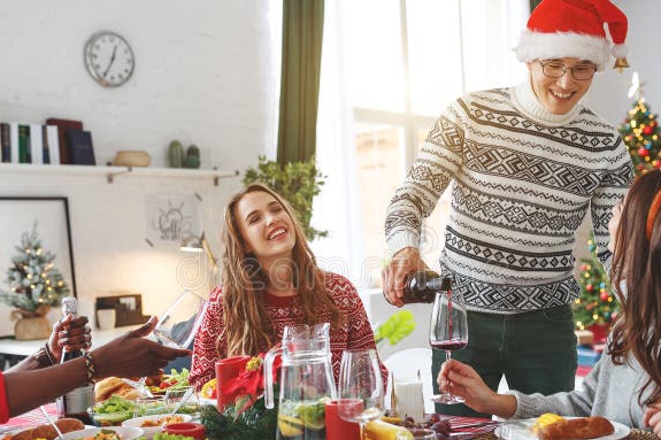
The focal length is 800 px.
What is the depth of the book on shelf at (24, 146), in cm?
380.3
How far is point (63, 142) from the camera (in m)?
3.99
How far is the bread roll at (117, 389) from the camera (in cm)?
218.0
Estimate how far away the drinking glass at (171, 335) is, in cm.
195.9
